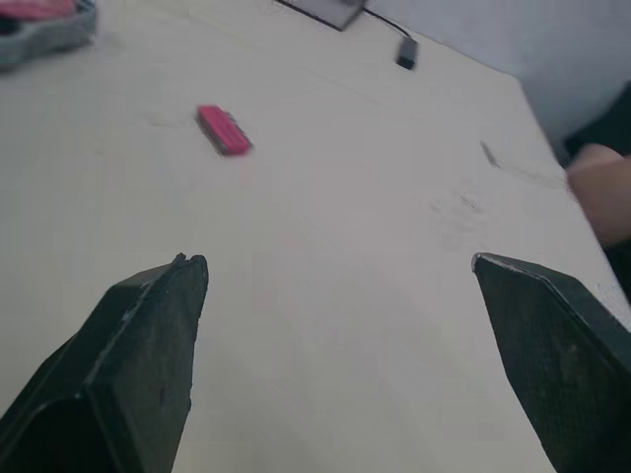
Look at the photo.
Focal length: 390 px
How far off is the spot at x=509, y=301 from whoever took this picture?
A: 39 cm
B: 8 cm
C: 14 cm
D: 23 cm
=> B
Report the depth value at the spot at x=523, y=175.
A: 398 cm
B: 192 cm
C: 93 cm
D: 45 cm
=> D
Which one is farther, camera-wise: the spot at x=173, y=373 or the spot at x=476, y=260?
A: the spot at x=173, y=373
B: the spot at x=476, y=260
=> B
Would the spot at x=538, y=178 be farther from the viewpoint than the spot at x=199, y=266?
A: No
B: Yes
=> B
Give an estimate of the distance between the spot at x=199, y=266 and the spot at x=475, y=185.
A: 58 cm
B: 34 cm
=> B
Please determine how far apart the spot at x=173, y=373 and the spot at x=538, y=178 are.
A: 27 cm
B: 49 cm
=> B
